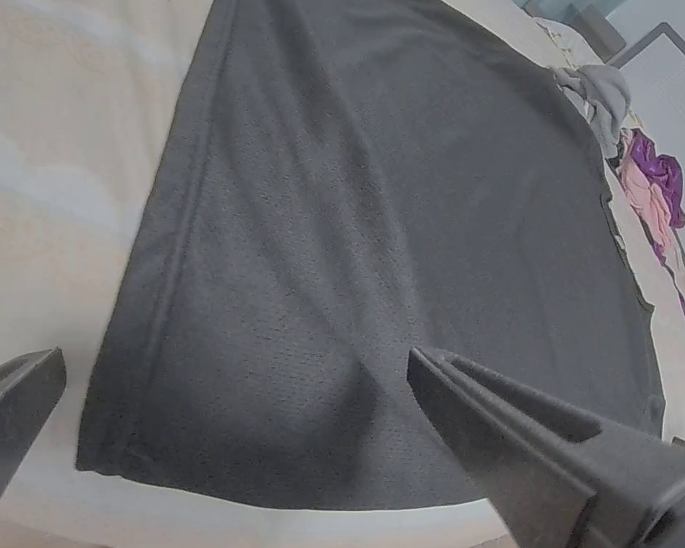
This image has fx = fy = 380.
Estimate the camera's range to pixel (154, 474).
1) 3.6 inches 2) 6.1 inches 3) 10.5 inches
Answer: 1
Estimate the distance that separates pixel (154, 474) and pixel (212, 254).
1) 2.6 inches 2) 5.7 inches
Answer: 1
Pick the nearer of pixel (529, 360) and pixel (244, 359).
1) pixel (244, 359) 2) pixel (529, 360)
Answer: 1
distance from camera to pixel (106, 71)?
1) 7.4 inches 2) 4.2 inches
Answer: 2
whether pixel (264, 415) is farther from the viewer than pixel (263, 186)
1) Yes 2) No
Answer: 2
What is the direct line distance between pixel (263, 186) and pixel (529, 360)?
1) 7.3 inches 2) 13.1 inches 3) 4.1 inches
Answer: 1
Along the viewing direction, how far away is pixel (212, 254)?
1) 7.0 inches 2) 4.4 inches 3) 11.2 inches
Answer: 2
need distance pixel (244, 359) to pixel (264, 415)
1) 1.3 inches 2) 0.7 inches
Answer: 2
